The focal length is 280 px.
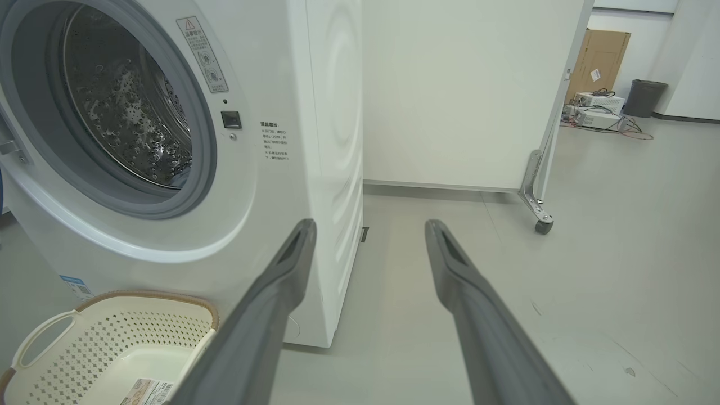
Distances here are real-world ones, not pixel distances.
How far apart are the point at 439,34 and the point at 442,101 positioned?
193mm

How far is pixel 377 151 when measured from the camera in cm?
104.3

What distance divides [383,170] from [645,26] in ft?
12.449

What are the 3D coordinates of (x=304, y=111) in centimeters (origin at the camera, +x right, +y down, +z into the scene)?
(-6.0, -12.7, 31.5)

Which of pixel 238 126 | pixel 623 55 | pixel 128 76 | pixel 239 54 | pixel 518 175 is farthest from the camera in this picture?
pixel 623 55

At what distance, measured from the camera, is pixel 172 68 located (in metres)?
0.314

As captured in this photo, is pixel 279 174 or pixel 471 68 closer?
pixel 279 174

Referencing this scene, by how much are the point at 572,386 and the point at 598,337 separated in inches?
6.89

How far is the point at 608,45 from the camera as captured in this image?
106.29 inches

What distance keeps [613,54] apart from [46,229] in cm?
435.7

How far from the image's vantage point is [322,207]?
42.4 cm

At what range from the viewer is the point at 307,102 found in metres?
0.322

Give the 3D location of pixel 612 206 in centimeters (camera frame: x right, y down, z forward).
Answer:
(105.7, -6.4, 109.3)

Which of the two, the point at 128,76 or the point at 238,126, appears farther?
the point at 128,76

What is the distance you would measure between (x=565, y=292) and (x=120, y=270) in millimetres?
1023

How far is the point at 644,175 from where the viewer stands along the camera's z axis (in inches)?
54.12

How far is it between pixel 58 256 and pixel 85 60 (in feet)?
1.276

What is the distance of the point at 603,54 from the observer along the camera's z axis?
275.5 centimetres

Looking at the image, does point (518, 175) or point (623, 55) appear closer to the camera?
point (518, 175)

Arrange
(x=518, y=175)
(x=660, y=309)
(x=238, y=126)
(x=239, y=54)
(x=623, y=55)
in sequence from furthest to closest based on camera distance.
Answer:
(x=623, y=55), (x=518, y=175), (x=660, y=309), (x=238, y=126), (x=239, y=54)

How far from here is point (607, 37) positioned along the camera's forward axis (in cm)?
266.7

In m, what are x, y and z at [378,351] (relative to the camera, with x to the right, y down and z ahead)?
(0.047, 0.278, 0.587)

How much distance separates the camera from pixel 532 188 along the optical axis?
1.039 metres
